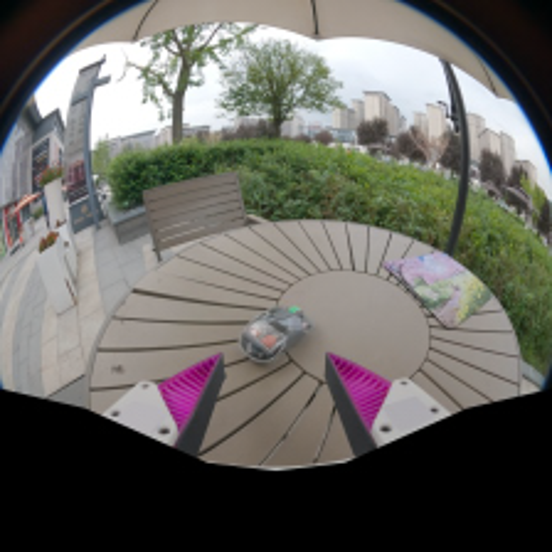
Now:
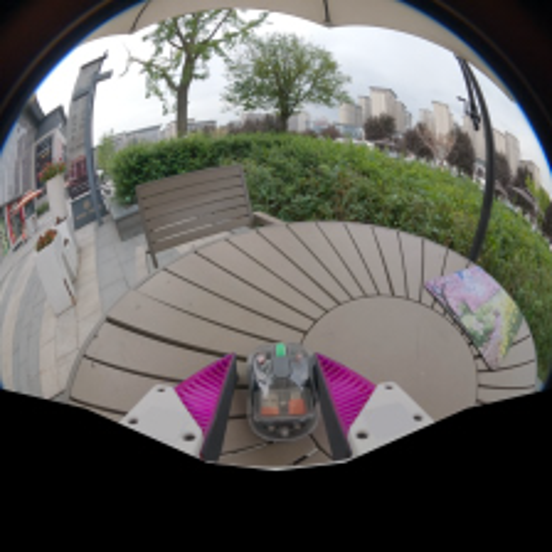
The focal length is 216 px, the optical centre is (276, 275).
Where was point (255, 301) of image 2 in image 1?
[249, 274]
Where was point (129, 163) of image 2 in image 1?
[127, 169]
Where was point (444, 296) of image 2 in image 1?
[400, 272]
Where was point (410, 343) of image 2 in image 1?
[363, 300]
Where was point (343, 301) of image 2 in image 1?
[312, 273]
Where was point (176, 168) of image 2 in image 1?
[172, 175]
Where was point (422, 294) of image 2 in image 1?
[380, 270]
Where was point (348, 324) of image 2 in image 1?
[315, 286]
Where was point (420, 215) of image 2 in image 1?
[404, 215]
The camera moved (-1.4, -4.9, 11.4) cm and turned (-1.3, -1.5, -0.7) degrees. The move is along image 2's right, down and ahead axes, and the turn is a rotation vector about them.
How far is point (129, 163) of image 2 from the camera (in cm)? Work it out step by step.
In image 1: (127, 169)
Lens distortion: too large to triangulate
Depth by eye ≈ 214.0 cm
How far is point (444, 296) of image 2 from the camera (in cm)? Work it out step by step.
In image 1: (400, 272)
Lens distortion: too large to triangulate
Depth by eye ≈ 28.5 cm
